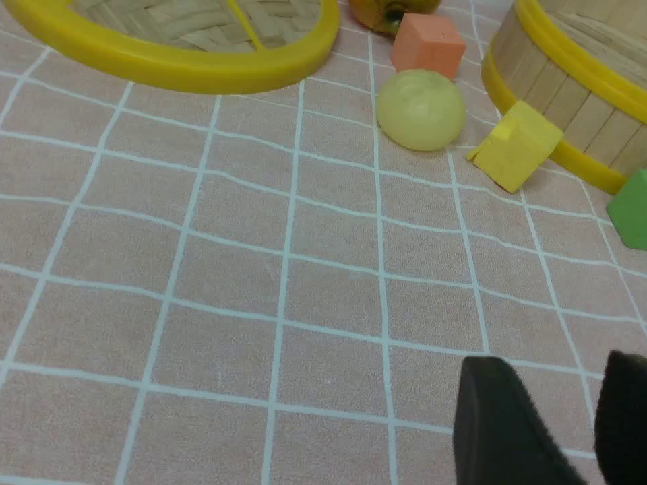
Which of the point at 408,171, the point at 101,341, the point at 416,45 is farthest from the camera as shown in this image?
the point at 416,45

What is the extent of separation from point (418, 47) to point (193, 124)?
0.164 meters

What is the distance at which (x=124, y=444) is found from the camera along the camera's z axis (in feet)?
0.669

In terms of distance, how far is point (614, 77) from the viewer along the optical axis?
36.8 cm

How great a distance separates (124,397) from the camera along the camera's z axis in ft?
0.705

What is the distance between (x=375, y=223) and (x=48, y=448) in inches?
7.24

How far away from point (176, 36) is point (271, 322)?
0.184m

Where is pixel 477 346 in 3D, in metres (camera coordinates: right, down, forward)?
(0.070, 0.048, 0.279)

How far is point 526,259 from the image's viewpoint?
33.3 centimetres

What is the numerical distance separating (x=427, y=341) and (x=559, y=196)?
0.550 feet

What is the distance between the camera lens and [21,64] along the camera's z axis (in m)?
0.319

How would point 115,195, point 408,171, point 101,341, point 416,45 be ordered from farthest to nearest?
point 416,45 → point 408,171 → point 115,195 → point 101,341

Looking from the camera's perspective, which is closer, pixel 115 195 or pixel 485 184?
pixel 115 195

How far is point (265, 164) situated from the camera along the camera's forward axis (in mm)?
323

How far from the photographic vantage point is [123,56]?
325 mm

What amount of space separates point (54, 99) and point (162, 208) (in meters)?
0.088

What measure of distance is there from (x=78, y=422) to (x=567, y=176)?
33.1 centimetres

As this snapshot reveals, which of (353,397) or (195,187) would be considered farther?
(195,187)

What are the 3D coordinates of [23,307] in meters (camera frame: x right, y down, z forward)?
(-0.112, 0.024, 0.228)

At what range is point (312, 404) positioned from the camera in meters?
0.234

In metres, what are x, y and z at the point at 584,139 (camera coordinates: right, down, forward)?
(0.167, -0.066, 0.393)

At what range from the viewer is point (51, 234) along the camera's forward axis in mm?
253

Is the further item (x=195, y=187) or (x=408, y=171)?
(x=408, y=171)
